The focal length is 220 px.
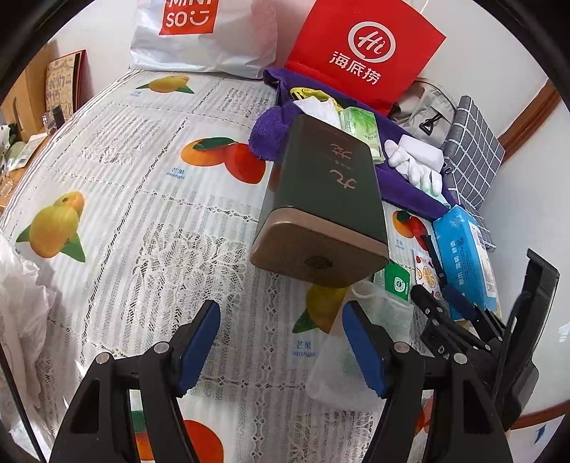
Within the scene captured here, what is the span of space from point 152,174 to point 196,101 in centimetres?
13.3

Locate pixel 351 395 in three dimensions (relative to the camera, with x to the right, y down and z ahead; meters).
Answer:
(0.054, 0.115, 0.135)

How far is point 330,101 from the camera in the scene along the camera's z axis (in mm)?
231

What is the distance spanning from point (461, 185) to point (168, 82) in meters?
0.609

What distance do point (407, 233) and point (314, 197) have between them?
0.190 m

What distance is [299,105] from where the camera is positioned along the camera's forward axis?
23.1 centimetres

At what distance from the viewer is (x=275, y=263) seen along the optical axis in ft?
0.479

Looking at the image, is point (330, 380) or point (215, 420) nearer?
point (215, 420)

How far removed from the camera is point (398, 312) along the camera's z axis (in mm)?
178

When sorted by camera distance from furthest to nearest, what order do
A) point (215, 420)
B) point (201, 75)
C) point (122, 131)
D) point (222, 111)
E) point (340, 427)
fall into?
point (201, 75), point (222, 111), point (122, 131), point (340, 427), point (215, 420)

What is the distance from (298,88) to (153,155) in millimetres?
239

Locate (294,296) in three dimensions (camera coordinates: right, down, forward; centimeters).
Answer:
(0.9, 3.6, 15.7)

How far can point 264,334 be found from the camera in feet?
0.448

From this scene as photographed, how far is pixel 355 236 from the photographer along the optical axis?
4.62 inches

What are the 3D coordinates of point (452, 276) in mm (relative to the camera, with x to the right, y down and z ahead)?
(236, 40, 233)

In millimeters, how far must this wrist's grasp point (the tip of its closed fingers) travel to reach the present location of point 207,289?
49

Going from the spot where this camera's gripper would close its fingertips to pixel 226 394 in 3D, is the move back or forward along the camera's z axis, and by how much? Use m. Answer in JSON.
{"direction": "back", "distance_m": 0.020}

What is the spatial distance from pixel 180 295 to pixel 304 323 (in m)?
0.088

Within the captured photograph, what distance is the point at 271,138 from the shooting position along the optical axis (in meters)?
0.184

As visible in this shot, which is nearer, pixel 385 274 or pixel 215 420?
pixel 215 420

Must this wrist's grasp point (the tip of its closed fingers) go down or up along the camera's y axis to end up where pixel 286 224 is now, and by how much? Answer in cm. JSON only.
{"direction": "up", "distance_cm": 4.6}

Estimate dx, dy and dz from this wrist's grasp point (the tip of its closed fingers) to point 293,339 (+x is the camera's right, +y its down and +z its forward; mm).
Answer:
(8, 29, 11)

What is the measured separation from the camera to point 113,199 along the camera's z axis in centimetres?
13.4

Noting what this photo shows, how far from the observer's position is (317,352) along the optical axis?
14.3cm

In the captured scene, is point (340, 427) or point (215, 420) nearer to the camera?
point (215, 420)

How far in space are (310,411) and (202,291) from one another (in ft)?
0.373

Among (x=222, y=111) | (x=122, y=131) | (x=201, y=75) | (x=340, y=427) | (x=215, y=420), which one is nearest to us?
(x=215, y=420)
